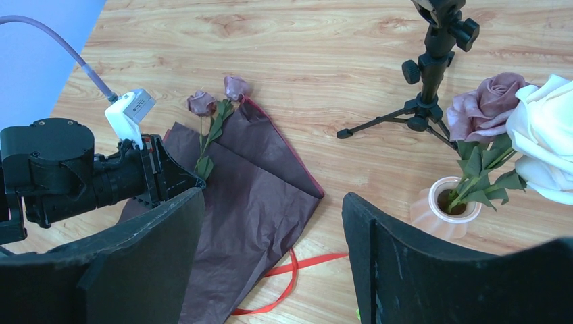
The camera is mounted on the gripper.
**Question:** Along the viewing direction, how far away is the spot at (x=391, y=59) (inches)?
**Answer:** ~17.1 inches

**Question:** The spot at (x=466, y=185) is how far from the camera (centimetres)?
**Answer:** ~21.7 centimetres

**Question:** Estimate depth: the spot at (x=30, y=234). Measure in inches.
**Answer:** ~23.1 inches

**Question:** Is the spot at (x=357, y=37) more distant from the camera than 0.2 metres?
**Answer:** yes

